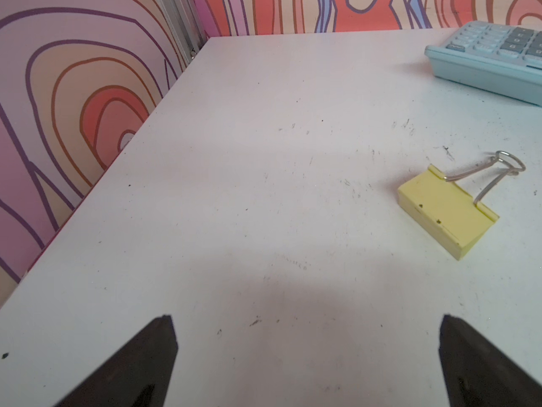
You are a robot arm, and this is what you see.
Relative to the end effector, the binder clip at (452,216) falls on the right.
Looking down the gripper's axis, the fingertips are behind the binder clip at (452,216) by 7.8 centimetres.
